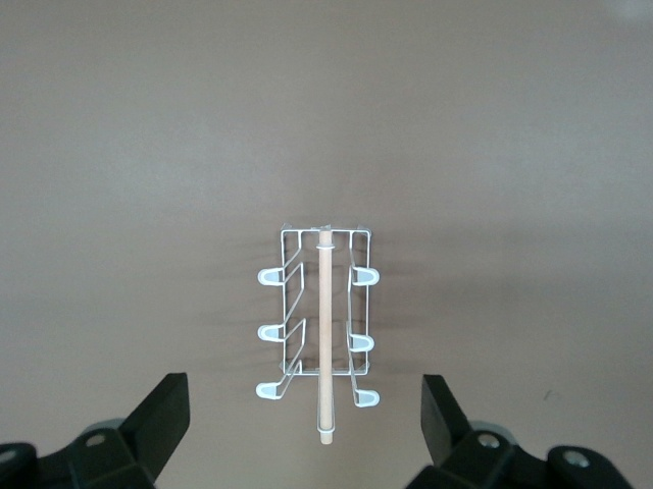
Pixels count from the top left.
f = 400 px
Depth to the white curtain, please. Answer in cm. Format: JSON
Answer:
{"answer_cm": null}
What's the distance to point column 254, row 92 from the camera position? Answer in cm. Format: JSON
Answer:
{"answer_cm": 57.4}
